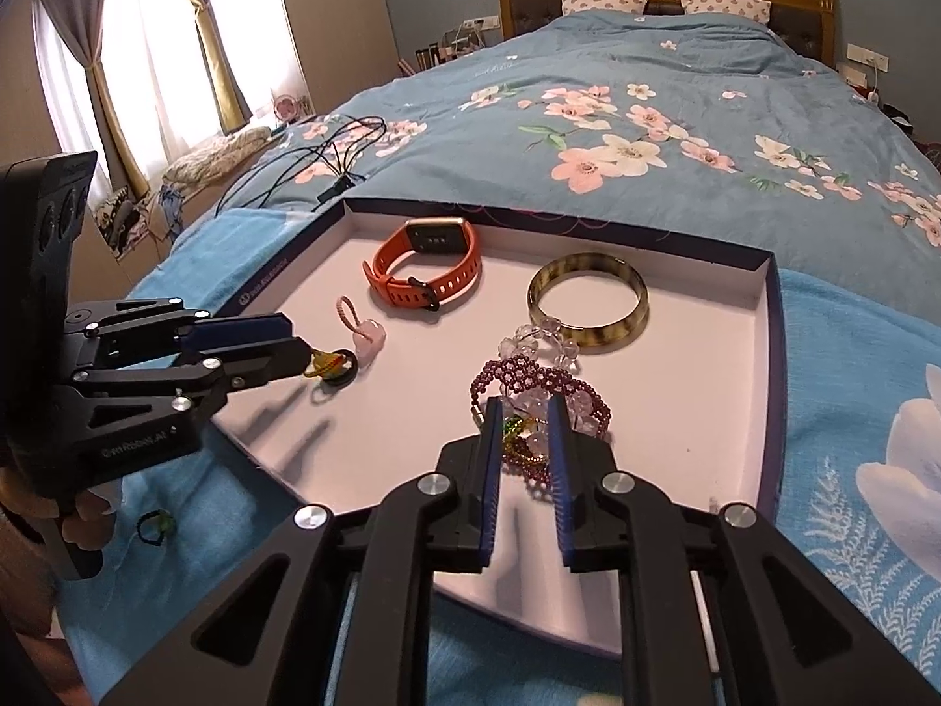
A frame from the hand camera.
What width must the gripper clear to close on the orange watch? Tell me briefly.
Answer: Looks like 6.8 cm.
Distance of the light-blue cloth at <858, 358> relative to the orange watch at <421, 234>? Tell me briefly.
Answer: Straight line: 26.7 cm.
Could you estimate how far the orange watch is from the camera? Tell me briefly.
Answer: The depth is 24.8 cm.
